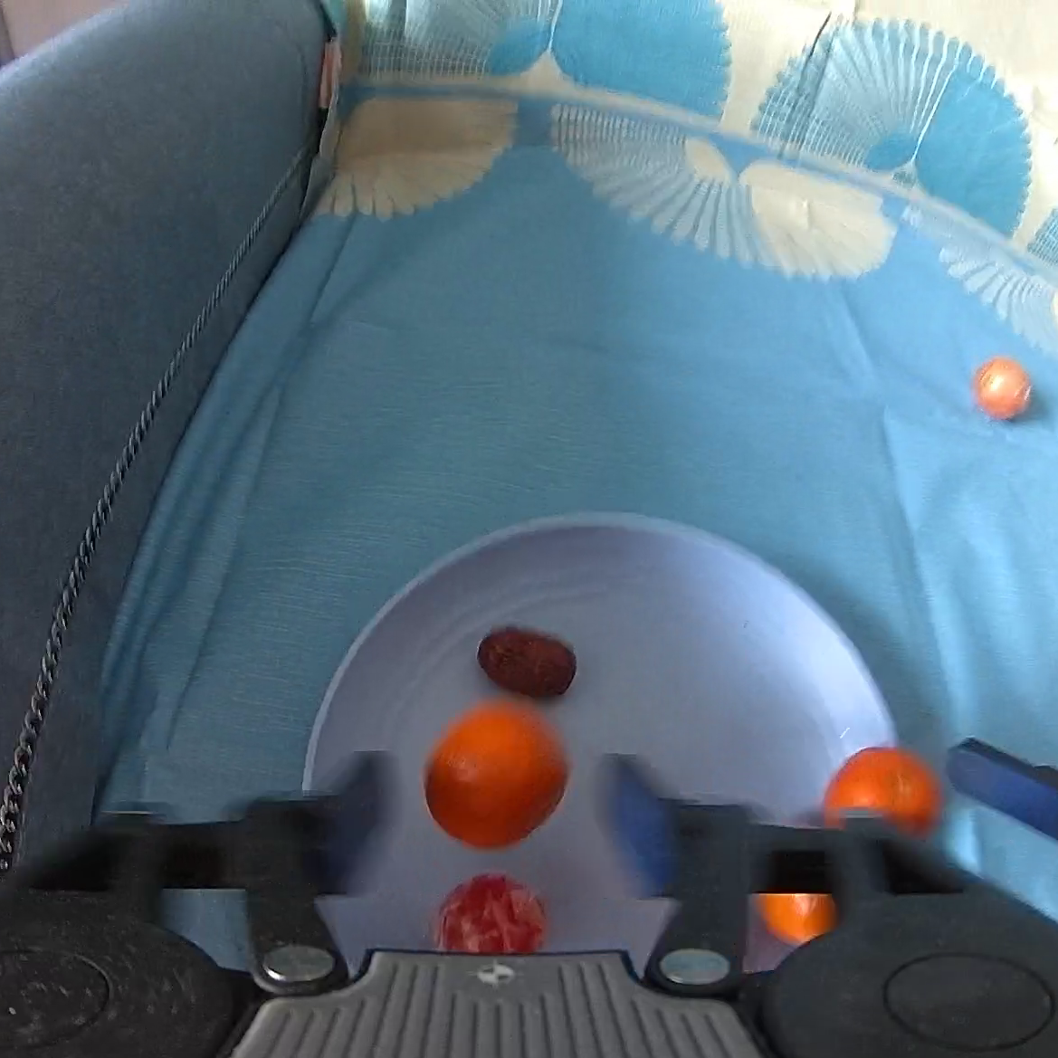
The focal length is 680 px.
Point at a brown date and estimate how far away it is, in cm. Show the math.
Pixel: (528, 663)
Edges: (478, 649), (573, 676)
Span in the image = sqrt((573 - 478)**2 + (676 - 649)**2) = 99 px
True span ~ 3.4 cm
Depth = focal length * true span / span in the image = 680 * 3.4 / 99 = 23.4 cm
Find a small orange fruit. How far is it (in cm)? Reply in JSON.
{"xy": [890, 782], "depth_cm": 17.0}
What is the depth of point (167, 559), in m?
0.247
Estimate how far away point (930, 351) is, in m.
0.348
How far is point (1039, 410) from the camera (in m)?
0.337
